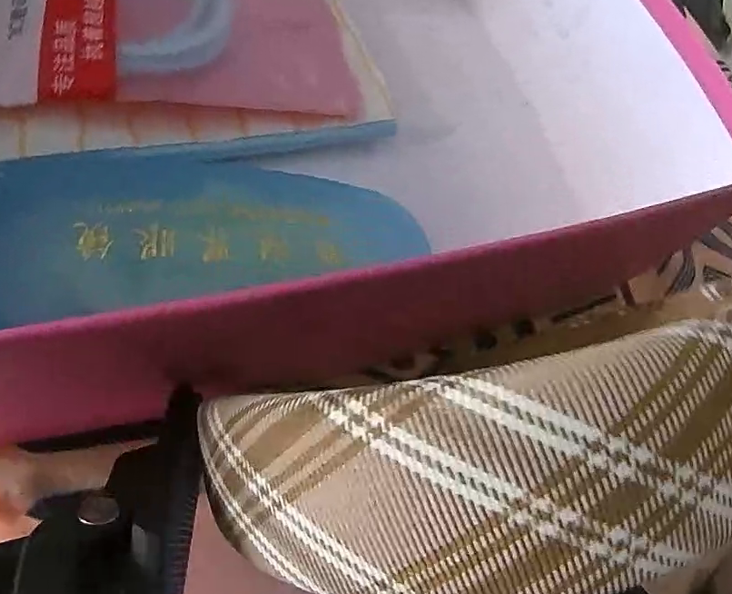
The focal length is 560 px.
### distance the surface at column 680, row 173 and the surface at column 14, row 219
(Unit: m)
about 0.260 m

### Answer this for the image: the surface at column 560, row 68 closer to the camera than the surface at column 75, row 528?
nope

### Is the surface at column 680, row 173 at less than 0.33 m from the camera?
yep

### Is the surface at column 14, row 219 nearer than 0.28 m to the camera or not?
yep

